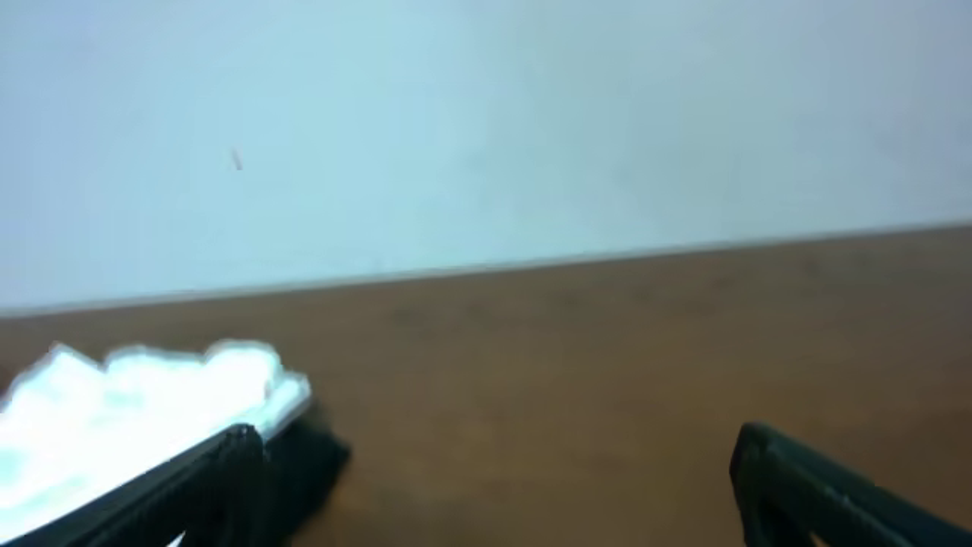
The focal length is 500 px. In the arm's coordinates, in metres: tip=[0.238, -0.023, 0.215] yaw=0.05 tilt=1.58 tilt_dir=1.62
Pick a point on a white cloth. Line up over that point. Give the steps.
White cloth: pixel (131, 409)
Spot straight below the gripper: below the picture
Gap right in the picture: about -0.235 m
Gap up in the picture: about 0.176 m
Picture right, in the arm's axes = (cos(yaw), sin(yaw)) = (cos(0.05), sin(0.05)) = (0.999, 0.050)
Picture up, in the arm's axes = (-sin(yaw), cos(yaw)) = (-0.050, 0.999)
Move = gap right * picture right + gap up * picture up = -0.235 * (0.999, 0.050) + 0.176 * (-0.050, 0.999) = (-0.244, 0.164) m
Goal = tip + move = (0.238, -0.023) + (-0.244, 0.164) = (-0.006, 0.141) m
Distance to move = sqrt((-0.244)^2 + 0.164^2) = 0.294 m
Lined up before moving (within 0.02 m)? 0.294 >= 0.02, so no
